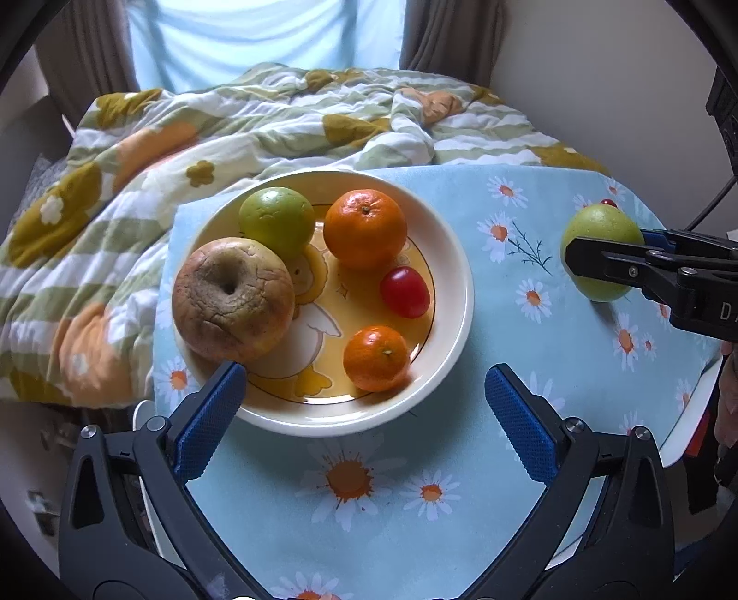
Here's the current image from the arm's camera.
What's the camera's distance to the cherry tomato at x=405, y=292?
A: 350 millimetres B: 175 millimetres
B
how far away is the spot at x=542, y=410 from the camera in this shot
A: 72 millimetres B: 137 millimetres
A
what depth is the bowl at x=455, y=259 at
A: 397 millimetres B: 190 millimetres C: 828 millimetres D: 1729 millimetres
B
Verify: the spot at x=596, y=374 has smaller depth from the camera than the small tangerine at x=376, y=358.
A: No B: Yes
A
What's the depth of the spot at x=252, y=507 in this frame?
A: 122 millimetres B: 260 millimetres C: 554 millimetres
A
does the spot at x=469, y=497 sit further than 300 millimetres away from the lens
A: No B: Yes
A
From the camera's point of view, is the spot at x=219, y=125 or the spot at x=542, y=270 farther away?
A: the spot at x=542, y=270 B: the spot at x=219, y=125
B
